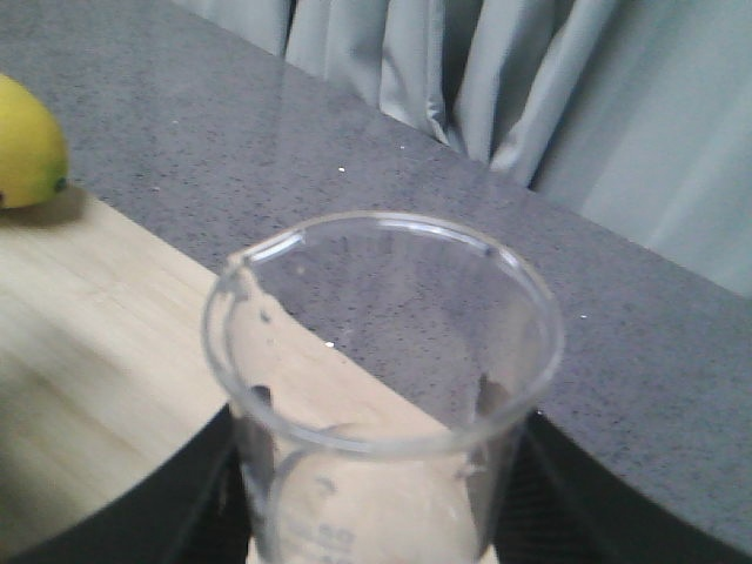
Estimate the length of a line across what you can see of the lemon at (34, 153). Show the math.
Physical size ≈ 5.1 cm
Opposite edges: (34, 96), (34, 203)
Apparent size = 203 - 96 = 107 px
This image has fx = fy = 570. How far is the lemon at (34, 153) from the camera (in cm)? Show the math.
Depth = focal length * physical size / apparent size = 570 * 5.1 / 107 = 27.2 cm
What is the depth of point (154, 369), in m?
0.242
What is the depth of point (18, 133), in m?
0.263
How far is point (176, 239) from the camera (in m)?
0.340
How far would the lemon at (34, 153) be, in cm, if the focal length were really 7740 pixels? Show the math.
Depth = focal length * physical size / apparent size = 7740 * 5.1 / 107 = 368.9 cm
